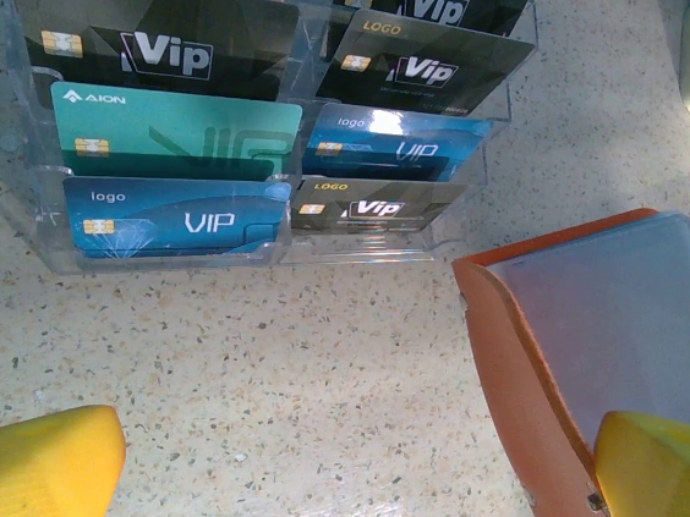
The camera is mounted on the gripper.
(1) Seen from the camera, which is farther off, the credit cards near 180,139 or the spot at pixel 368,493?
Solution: spot at pixel 368,493
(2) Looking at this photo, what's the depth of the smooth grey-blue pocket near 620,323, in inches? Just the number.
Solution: 5.7
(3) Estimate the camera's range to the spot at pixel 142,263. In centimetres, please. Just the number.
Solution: 22.0
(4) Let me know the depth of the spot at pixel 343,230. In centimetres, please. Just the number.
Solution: 25.4
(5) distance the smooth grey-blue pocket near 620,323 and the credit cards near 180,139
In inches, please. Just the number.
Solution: 6.5
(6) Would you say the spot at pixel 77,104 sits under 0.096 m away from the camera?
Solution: nope
